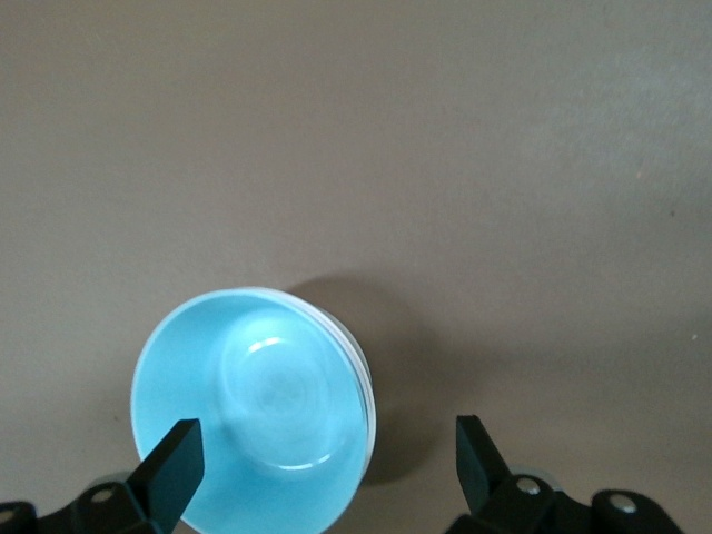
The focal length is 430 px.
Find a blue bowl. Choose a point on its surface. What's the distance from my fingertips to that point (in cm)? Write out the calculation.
Where the fingertips would meet: at (330, 425), depth ≈ 16.4 cm
Blue bowl: at (256, 362), depth ≈ 23.6 cm
Ahead = object depth − fingertip depth = 23.6 − 16.4 = 7.2 cm
Right of the fingertips ≈ -4.5 cm
Down from the fingertips ≈ -0.9 cm
Distance = √(ahead² + right² + down²) = √(7.2² + (-4.5)² + (-0.9)²) = 8.5 cm
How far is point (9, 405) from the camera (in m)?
0.302
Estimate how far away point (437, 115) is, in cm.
22.4
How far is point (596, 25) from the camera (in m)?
0.204
